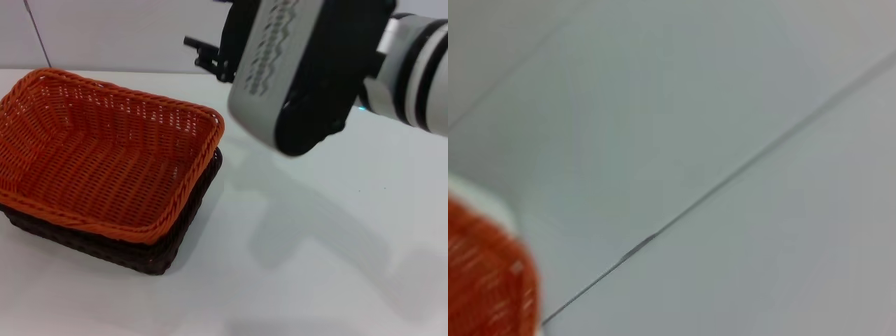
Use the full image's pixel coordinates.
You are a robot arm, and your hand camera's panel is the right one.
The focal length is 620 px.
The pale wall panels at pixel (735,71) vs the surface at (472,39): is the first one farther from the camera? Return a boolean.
false
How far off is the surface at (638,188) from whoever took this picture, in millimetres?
661
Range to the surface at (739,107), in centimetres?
62.7
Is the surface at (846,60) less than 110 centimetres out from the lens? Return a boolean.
true
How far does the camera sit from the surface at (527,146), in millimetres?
704
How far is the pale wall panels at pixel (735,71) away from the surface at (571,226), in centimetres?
24.4
